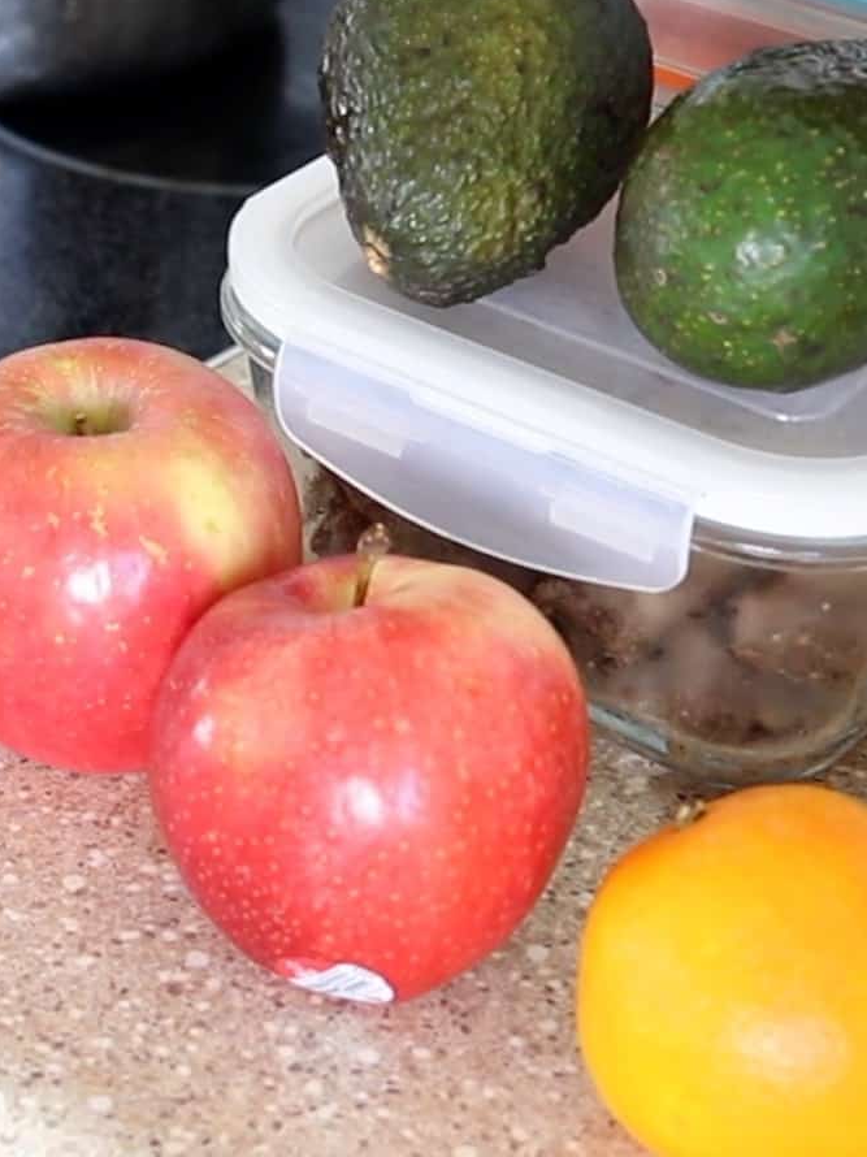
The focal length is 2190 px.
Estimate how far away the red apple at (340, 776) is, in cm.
47.7
